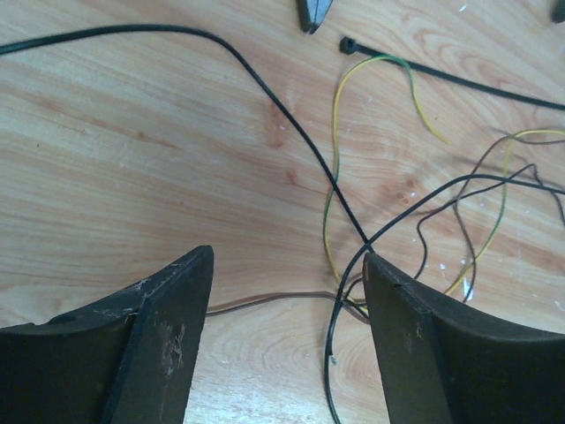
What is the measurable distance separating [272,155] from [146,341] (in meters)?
0.12

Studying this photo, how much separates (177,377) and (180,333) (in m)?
0.01

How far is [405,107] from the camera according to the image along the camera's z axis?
213 mm

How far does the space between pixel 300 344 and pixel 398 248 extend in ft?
0.27

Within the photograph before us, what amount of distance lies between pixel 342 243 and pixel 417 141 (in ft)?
0.27

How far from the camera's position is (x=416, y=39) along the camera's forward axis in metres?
0.22

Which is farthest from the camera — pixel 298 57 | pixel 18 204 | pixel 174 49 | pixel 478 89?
pixel 478 89

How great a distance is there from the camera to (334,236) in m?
0.19

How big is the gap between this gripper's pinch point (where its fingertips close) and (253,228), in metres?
0.04

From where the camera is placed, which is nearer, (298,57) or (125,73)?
(125,73)

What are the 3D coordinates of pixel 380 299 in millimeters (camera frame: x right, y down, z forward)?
(31, 29, 117)

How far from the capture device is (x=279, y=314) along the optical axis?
0.595 feet

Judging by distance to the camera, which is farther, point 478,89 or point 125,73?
point 478,89

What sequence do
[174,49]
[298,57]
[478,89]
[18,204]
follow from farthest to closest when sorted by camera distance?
[478,89], [298,57], [174,49], [18,204]

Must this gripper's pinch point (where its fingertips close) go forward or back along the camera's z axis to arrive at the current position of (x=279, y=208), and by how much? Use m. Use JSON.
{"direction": "forward", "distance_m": 0.033}

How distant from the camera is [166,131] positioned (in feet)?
0.53

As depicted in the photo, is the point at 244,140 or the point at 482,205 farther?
the point at 482,205

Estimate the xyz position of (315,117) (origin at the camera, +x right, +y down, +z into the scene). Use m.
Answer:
(0.015, -0.054, 0.191)

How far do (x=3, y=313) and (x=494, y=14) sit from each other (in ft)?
1.11

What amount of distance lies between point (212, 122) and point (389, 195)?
111 mm

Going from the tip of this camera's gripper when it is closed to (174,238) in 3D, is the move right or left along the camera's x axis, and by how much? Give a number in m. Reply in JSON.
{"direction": "left", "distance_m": 0.053}

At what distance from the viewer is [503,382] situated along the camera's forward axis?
5.3 cm

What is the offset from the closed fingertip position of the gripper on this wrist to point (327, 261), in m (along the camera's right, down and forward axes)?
(0.022, 0.007, 0.042)

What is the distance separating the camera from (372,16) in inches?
8.08

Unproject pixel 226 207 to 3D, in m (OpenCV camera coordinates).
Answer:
(-0.031, -0.004, 0.173)

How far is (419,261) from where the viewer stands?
21.5 cm

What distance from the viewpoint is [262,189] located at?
179mm
